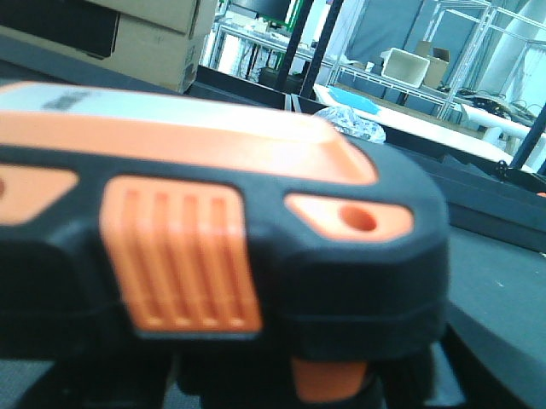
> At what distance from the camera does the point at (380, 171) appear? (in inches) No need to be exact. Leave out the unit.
3
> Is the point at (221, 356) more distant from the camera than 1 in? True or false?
true
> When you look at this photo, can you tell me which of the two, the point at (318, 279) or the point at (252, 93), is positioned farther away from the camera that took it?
point at (252, 93)
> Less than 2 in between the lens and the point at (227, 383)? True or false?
false
